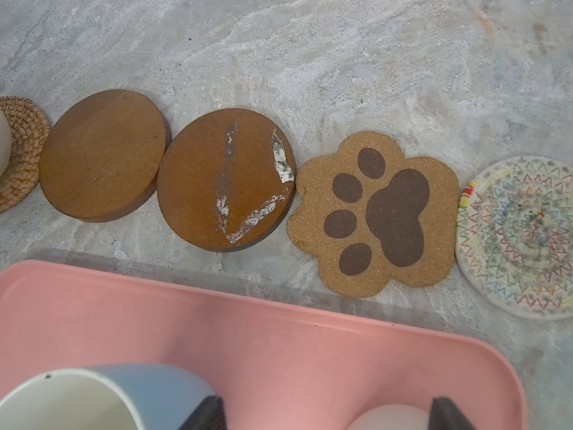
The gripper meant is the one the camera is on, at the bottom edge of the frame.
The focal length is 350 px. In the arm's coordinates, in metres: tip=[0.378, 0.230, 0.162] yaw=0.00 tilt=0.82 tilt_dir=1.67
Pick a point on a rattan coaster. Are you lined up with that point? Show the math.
Rattan coaster: pixel (26, 118)
Going straight down, the gripper lands at: (354, 380)
Error right in the picture ≈ -0.290 m
Error up in the picture ≈ 0.196 m
Picture right, in the arm's axes = (cos(yaw), sin(yaw)) = (cos(0.00), sin(0.00)) = (1.000, 0.000)
Picture up, in the arm's axes = (-sin(yaw), cos(yaw)) = (0.000, 1.000)
Move = error right * picture right + error up * picture up = -0.290 * (1.000, 0.000) + 0.196 * (0.000, 1.000) = (-0.290, 0.196) m
Goal = tip + move = (0.378, 0.230) + (-0.290, 0.196) = (0.088, 0.426) m
Distance to move = sqrt((-0.290)^2 + 0.196^2) = 0.350 m
Lined up (within 0.02 m)? 0.350 >= 0.02, so no
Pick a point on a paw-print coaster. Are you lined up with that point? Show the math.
Paw-print coaster: pixel (371, 221)
Going straight down, the gripper lands at: (354, 380)
Error right in the picture ≈ 0.014 m
Error up in the picture ≈ 0.102 m
Picture right, in the arm's axes = (cos(yaw), sin(yaw)) = (cos(0.00), sin(0.00)) = (1.000, 0.000)
Picture up, in the arm's axes = (-sin(yaw), cos(yaw)) = (0.000, 1.000)
Move = error right * picture right + error up * picture up = 0.014 * (1.000, 0.000) + 0.102 * (0.000, 1.000) = (0.014, 0.102) m
Goal = tip + move = (0.378, 0.230) + (0.014, 0.102) = (0.392, 0.332) m
Distance to move = sqrt(0.014^2 + 0.102^2) = 0.103 m
Lined up (within 0.02 m)? 0.103 >= 0.02, so no
